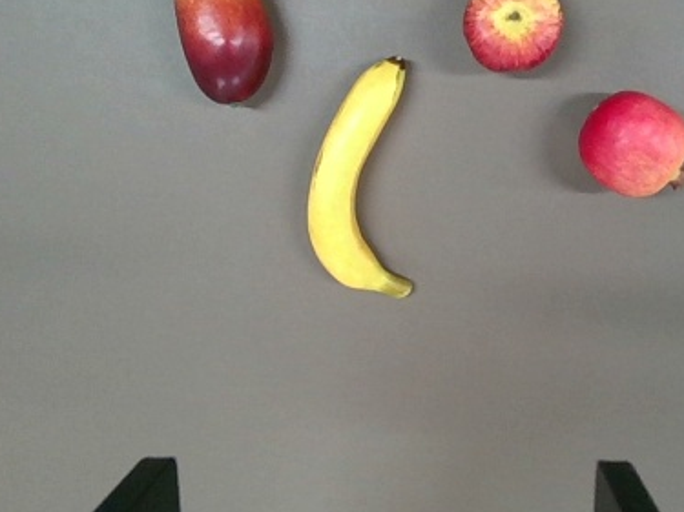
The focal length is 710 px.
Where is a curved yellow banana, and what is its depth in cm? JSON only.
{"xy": [342, 248], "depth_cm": 55.5}
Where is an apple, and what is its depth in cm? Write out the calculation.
Location: (511, 26)
Endpoints: (464, 21), (562, 21)
Size in the image = 562 - 464 = 98 px
True size ≈ 6.8 cm
Depth = focal length * true size / size in the image = 710 * 6.8 / 98 = 49.3 cm
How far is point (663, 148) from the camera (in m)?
0.491
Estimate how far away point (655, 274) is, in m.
0.579
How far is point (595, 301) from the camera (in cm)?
58.7
